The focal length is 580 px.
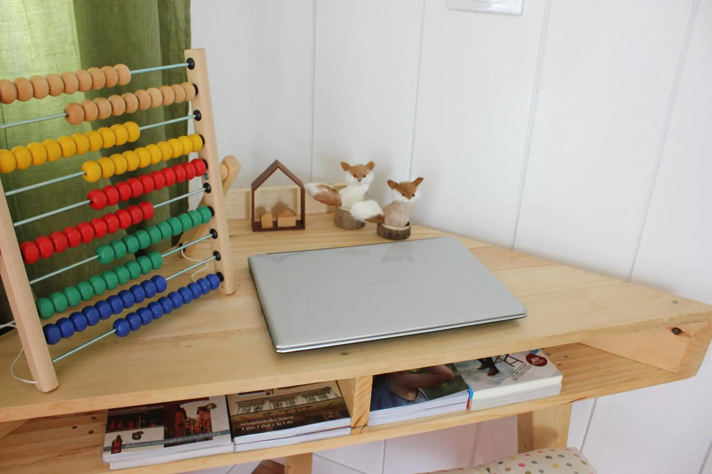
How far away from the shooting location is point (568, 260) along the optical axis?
1165 mm

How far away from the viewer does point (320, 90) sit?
1.24 meters

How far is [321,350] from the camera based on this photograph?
0.77 m

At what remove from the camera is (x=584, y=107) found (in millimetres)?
1057

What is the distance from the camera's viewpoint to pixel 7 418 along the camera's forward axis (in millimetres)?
626

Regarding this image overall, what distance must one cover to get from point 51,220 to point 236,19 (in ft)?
2.04

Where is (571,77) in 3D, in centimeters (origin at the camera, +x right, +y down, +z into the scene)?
(39, -29, 105)

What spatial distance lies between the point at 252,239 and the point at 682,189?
2.55 ft

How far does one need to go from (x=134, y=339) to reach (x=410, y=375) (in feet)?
1.30

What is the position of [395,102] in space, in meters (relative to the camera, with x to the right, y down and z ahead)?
(0.08, -0.28, 1.19)

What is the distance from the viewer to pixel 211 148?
2.65 ft

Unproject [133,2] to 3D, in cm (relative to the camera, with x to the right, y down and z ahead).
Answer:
(-30, -32, 79)

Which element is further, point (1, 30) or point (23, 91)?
point (1, 30)

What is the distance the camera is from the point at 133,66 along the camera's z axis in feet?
2.68

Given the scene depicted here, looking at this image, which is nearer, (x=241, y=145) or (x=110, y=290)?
(x=110, y=290)

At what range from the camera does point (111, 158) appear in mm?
715

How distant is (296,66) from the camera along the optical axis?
1.24m

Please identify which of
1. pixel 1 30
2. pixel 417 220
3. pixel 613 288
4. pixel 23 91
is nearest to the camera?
pixel 23 91

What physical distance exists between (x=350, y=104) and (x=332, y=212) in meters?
0.23

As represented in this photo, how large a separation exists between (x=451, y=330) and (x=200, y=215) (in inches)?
15.3

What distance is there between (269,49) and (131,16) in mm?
480

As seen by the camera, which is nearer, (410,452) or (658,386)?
(658,386)

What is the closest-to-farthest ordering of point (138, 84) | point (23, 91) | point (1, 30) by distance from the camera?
point (23, 91) < point (1, 30) < point (138, 84)
